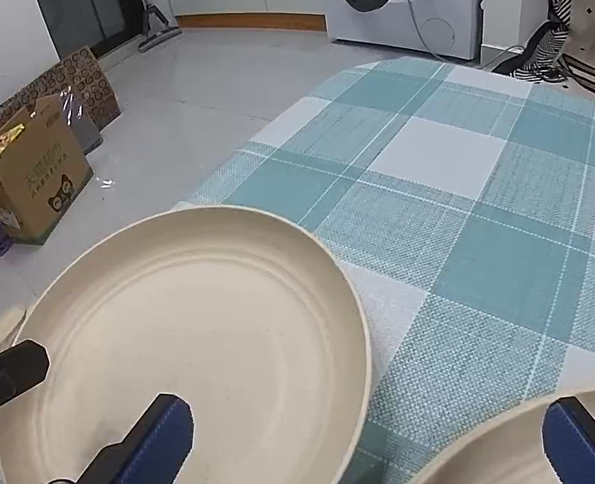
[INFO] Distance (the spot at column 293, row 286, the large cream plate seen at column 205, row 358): 5.5 centimetres
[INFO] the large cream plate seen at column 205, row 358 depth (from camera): 19.8 centimetres
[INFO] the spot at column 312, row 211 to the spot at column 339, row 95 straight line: 15.1 centimetres
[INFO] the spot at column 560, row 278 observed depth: 19.3 centimetres
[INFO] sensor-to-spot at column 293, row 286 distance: 21.0 centimetres
